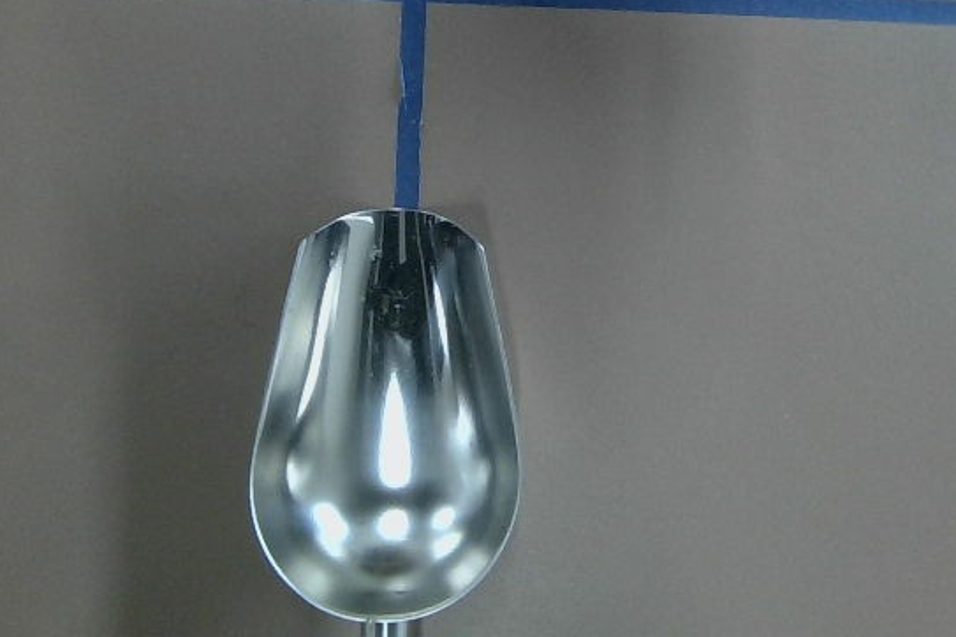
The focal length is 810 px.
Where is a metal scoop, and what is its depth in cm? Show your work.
Pixel: (384, 470)
Edge pixels: (259, 421), (513, 421)
Span in the image = 513 - 259 = 254 px
Real span ~ 9.5 cm
Depth = focal length * real span / span in the image = 810 * 9.5 / 254 = 30.3 cm
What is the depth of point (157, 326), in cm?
32.8
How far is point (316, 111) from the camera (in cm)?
32.8
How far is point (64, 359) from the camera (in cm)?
32.7
